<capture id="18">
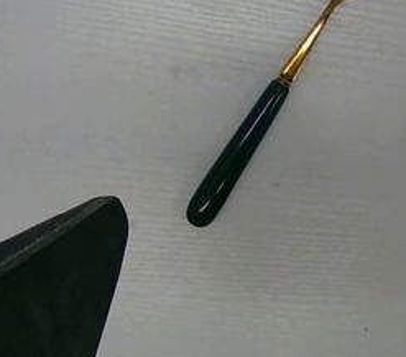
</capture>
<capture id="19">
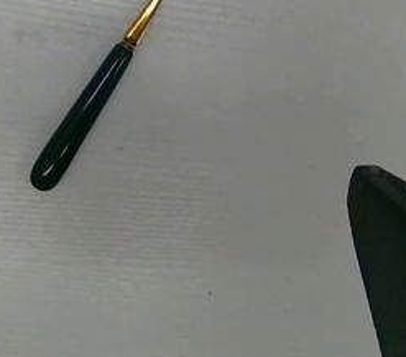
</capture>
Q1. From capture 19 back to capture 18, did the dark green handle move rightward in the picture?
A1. yes

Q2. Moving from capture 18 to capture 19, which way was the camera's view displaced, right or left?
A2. right

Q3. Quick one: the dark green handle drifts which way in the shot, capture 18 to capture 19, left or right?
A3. left

